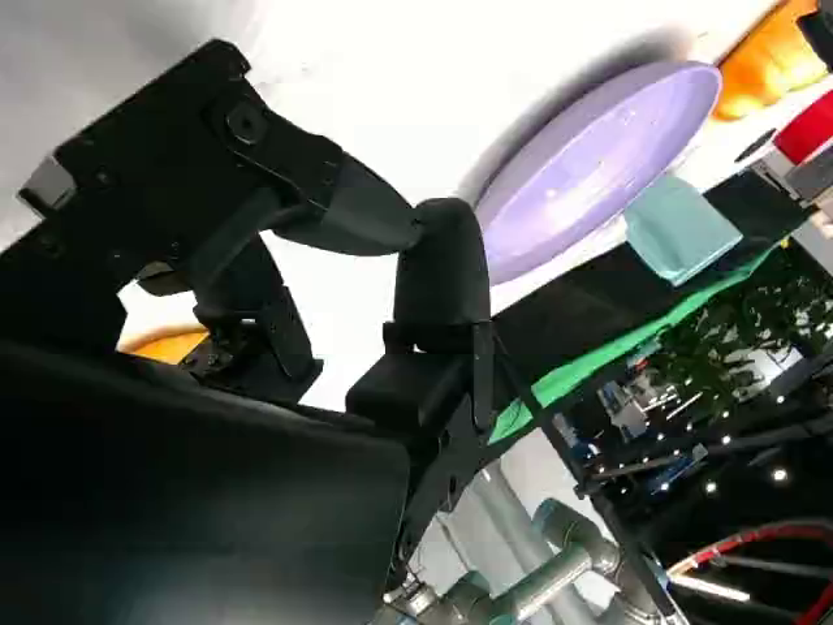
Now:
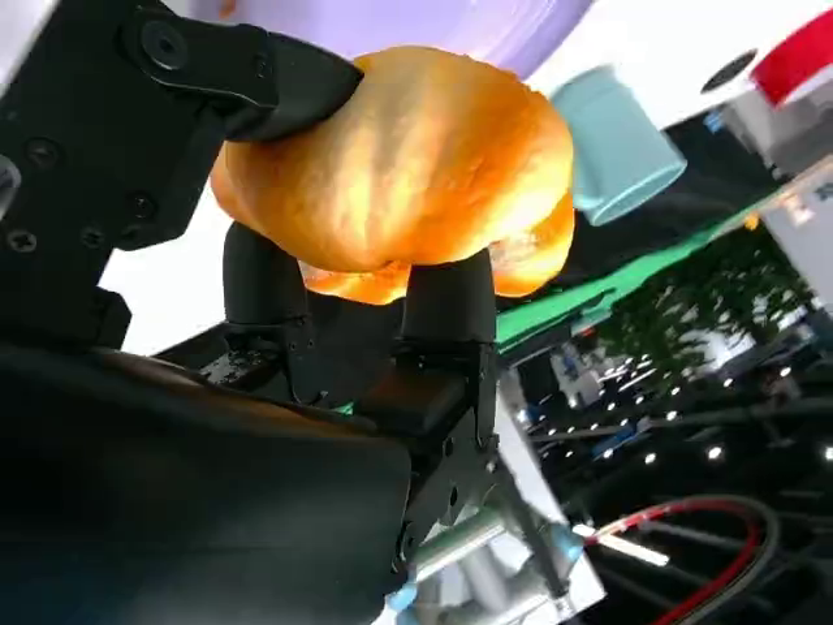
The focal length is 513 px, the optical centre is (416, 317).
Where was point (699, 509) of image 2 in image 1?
[775, 538]
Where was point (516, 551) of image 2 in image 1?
[601, 589]
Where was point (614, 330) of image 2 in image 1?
[658, 358]
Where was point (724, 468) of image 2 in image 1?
[793, 490]
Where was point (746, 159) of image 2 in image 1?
[777, 199]
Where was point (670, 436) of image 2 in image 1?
[730, 462]
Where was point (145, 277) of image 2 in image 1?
[349, 366]
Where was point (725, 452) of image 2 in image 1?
[791, 473]
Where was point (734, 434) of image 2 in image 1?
[798, 452]
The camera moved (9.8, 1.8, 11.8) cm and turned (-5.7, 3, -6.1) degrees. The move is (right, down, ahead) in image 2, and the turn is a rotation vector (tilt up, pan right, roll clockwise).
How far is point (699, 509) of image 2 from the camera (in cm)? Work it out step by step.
Same point in image 1: (775, 538)
Lens distortion: small
With the camera's turn undone = (775, 538) rotated by (5.7, -3, 6.1) degrees = (703, 506)
Parallax in x = 703 − 699 = 4 px, too small to triangulate
Depth ≈ 452.0 cm
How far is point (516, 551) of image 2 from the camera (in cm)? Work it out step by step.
Same point in image 1: (601, 589)
Lens distortion: small
With the camera's turn undone = (601, 589) rotated by (5.7, -3, 6.1) degrees = (538, 538)
Parallax in x = 538 − 516 = 22 px
Pixels from centre = 538 − 416 = 122 px
Depth = (focal length × move right − pixels from centre × move ahead) / parallax = (513 × 9.8 − 122 × 11.8) / 22 = (5027.4 − 1439.6) / 22 = 3587.8 / 22 = 163.1 cm
